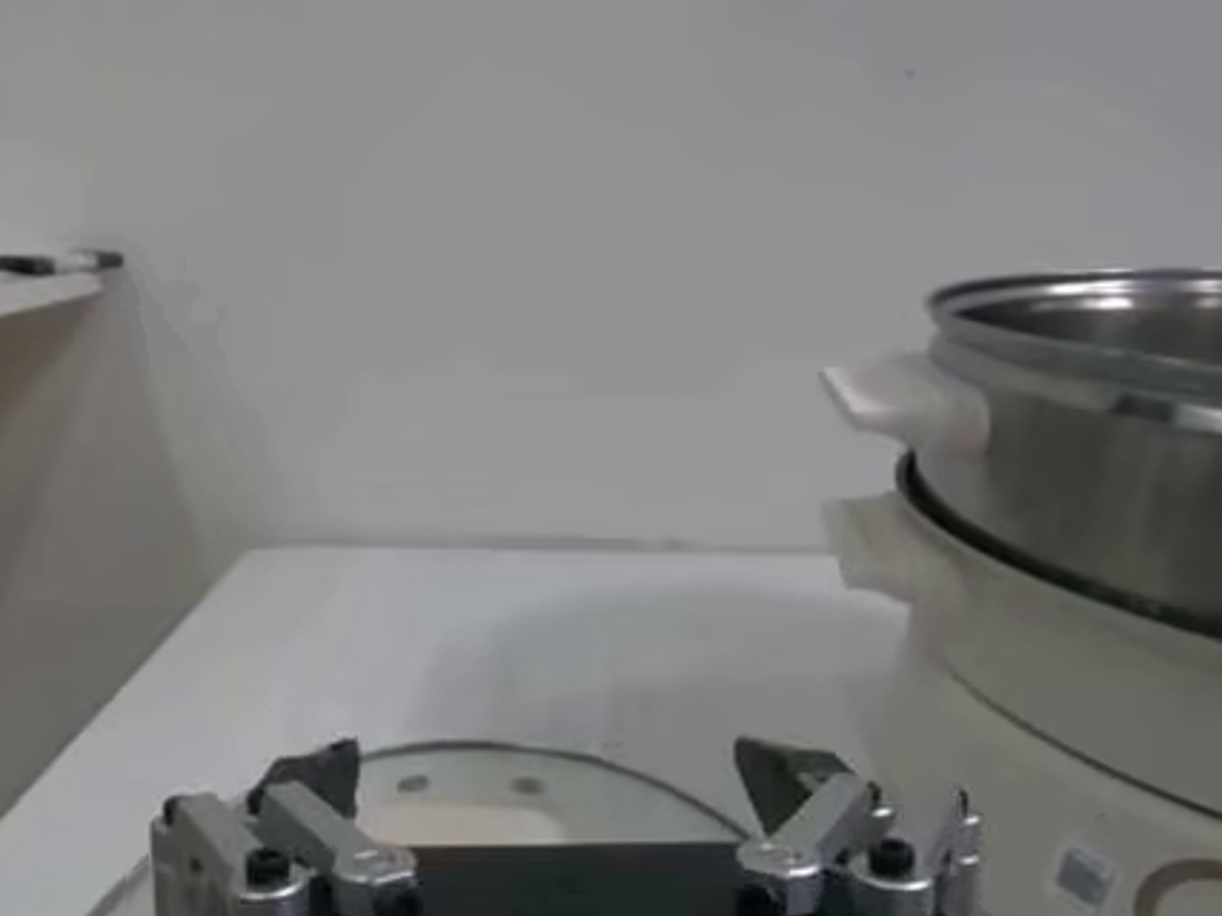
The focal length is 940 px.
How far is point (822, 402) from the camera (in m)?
0.65
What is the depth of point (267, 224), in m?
0.65
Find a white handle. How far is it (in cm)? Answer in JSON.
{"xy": [902, 399], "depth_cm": 32.2}
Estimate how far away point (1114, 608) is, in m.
0.27
